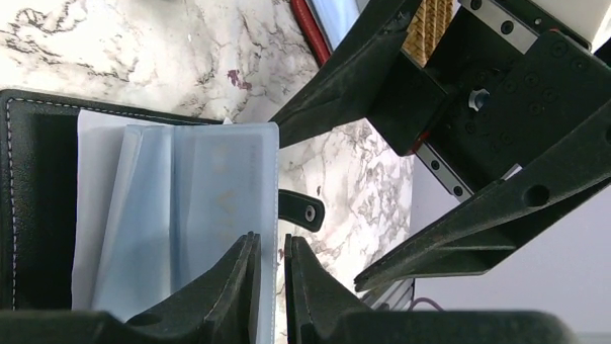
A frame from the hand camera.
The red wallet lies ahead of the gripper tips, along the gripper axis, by 0.21 m.
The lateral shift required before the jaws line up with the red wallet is 0.02 m to the right.
